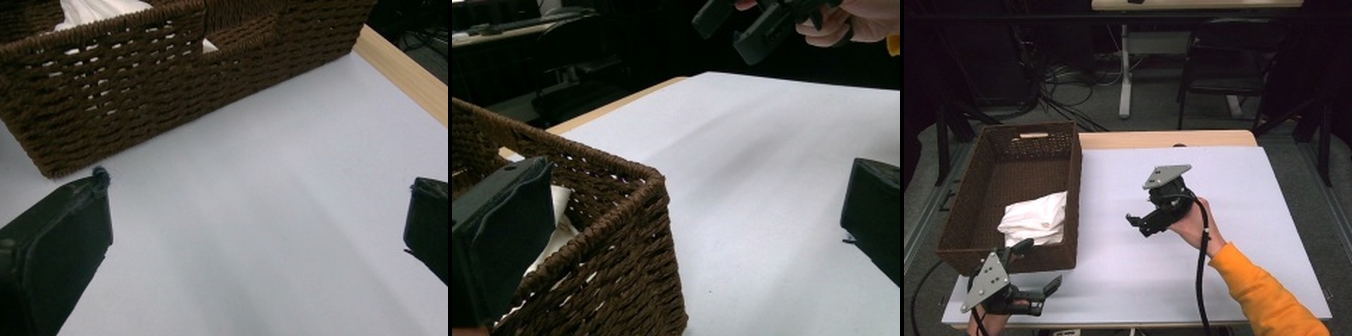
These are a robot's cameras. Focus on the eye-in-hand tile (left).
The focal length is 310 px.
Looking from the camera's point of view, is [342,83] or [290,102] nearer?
[290,102]

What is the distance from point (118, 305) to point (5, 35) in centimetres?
33.1

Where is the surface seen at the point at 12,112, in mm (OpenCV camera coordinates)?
(-133, -35, 194)

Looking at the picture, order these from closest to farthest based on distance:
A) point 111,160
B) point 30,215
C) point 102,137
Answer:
1. point 30,215
2. point 102,137
3. point 111,160

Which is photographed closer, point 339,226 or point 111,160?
point 339,226

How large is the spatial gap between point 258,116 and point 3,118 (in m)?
0.21

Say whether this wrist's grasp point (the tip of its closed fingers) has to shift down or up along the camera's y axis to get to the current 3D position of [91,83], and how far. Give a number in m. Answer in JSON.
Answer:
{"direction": "up", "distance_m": 0.064}

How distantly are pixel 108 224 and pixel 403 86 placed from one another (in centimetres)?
41.7

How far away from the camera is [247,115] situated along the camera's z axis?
316mm

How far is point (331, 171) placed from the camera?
28.5 cm

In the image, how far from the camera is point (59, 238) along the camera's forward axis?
64mm

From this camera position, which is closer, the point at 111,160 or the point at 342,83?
the point at 111,160

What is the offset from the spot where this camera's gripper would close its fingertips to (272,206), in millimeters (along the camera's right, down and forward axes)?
(30, 27, 149)

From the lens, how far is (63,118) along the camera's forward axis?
21.8 cm

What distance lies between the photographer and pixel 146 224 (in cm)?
24.5

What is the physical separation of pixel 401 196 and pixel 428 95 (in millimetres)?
186

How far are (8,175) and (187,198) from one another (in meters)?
0.15

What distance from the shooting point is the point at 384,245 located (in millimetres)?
248

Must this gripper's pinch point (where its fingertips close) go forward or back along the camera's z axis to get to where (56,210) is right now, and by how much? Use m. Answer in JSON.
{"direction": "back", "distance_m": 0.046}

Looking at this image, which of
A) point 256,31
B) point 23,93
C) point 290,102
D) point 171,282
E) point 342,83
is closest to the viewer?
point 23,93

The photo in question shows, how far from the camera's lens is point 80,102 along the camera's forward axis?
217 mm

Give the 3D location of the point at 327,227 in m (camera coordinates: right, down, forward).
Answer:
(0.087, 0.050, 0.253)

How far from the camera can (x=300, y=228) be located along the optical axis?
0.25 metres

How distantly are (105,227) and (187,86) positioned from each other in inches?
7.84

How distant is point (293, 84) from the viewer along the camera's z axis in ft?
1.14

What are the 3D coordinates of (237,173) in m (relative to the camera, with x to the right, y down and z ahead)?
(0.012, 0.004, 0.277)

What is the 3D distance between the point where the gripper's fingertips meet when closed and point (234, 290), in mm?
137
